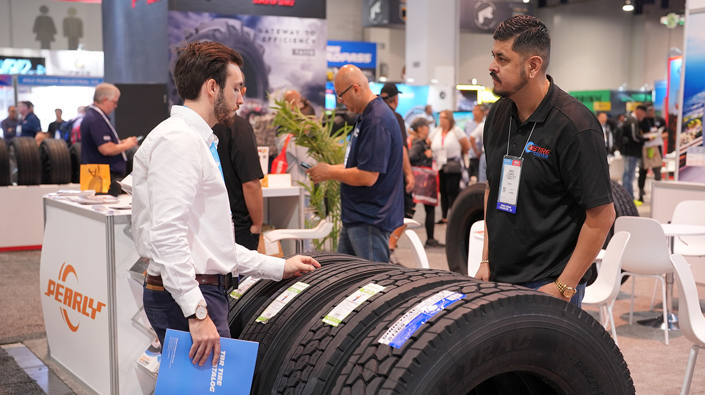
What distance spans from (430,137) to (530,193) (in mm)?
8146

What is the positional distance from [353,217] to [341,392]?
2305mm

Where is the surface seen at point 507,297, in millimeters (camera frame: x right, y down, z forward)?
(361, 234, 1493)

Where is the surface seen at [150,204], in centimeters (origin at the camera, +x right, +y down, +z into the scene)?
(-53, 2, 168)

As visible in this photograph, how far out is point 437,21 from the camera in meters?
15.7

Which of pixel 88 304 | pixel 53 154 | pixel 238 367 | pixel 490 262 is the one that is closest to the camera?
pixel 238 367

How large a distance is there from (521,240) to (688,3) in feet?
16.8

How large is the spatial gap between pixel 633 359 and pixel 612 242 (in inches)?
28.5

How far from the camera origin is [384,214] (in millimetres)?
3664

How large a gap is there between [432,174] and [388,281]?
568 centimetres

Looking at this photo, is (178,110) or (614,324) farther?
(614,324)

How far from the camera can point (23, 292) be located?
5.53 m

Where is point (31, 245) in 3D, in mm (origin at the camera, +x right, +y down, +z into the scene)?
(-3765, 560, 7523)

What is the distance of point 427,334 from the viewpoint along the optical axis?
1392mm

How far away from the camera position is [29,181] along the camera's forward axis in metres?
7.55

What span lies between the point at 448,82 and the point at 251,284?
14.2 m

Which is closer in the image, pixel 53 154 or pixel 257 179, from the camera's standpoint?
pixel 257 179

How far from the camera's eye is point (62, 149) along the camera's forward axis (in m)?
7.80

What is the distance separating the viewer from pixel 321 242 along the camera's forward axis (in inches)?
197

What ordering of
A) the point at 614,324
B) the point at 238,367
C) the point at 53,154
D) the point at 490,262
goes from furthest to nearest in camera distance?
the point at 53,154
the point at 614,324
the point at 490,262
the point at 238,367

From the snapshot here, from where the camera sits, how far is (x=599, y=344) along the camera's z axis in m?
1.59

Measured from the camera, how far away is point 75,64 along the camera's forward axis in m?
16.5

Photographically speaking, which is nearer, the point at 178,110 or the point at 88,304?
the point at 178,110
